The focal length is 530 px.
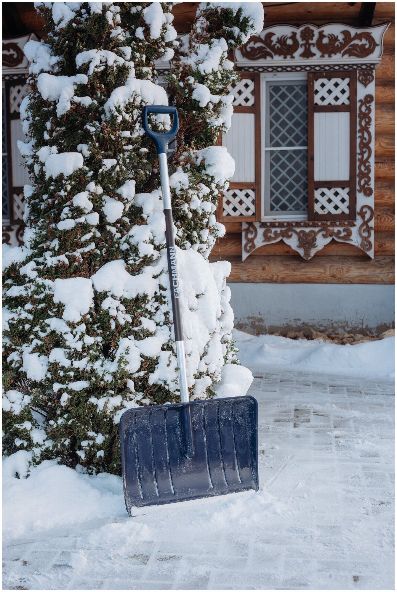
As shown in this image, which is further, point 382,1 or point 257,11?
point 382,1

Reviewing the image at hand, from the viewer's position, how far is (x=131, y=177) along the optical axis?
2822mm

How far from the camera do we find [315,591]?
1.86m

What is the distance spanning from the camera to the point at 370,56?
591 centimetres

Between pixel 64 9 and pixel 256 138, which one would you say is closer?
pixel 64 9

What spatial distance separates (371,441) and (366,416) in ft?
1.72

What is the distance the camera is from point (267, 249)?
6.41 m

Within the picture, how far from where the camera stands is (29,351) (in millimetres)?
2631

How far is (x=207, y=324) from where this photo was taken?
2896mm

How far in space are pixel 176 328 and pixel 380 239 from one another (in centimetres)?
438

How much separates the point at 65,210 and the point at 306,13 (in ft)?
15.8

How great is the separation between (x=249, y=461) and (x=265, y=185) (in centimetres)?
439

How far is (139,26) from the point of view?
2775 mm

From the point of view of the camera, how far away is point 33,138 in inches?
110

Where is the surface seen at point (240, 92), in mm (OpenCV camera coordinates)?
(487, -2371, 6168)

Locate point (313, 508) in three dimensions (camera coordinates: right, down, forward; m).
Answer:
(0.53, 0.98, 2.45)

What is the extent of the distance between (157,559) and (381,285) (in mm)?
4992

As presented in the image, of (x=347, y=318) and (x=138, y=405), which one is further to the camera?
(x=347, y=318)

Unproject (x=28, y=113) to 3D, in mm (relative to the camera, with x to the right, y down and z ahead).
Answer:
(-897, -966, 2803)

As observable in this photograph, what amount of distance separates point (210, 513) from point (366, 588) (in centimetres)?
73

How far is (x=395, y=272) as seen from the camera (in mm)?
6262
